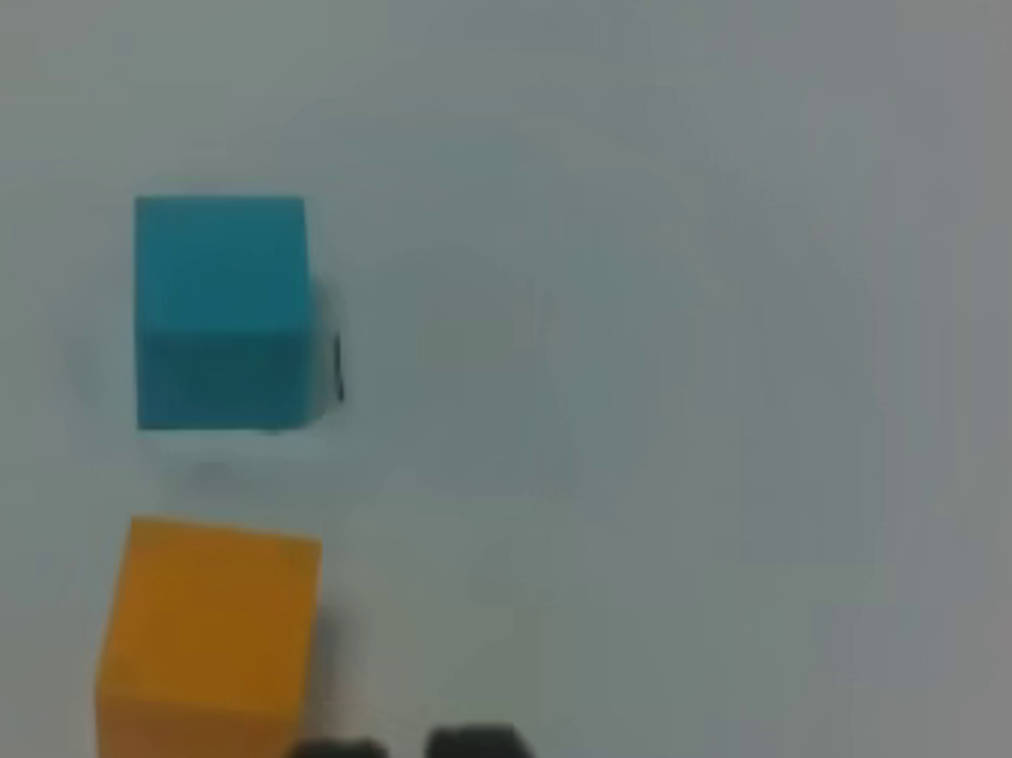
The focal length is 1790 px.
(1) Does the blue block at pixel (225,311) measure wider than 20 mm across?
Solution: Yep
(2) At what distance from the camera does the orange block at pixel (207,652) appear?
Solution: 355 mm
